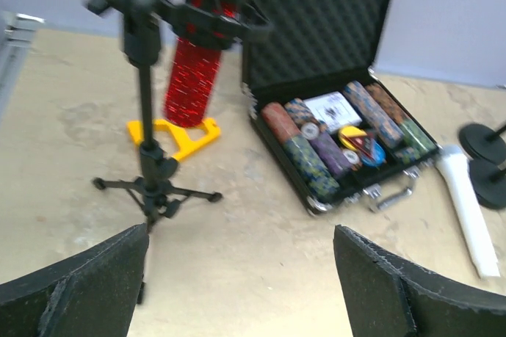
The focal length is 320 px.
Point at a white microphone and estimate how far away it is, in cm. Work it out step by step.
Pixel: (452, 163)
Edges: (445, 146), (495, 276)
Size in pixels = √((495 - 445)² + (276 - 146)²) = 139 px
Physical size ≈ 22.7 cm
Depth = focal length · physical size / size in pixels = 320 · 22.7 / 139 = 52.3 cm
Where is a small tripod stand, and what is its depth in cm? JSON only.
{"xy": [152, 185], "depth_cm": 29.8}
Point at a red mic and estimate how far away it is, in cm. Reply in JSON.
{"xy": [197, 60], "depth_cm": 24.8}
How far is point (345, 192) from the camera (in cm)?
45.1
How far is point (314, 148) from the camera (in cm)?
49.3
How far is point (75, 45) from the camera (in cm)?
52.9
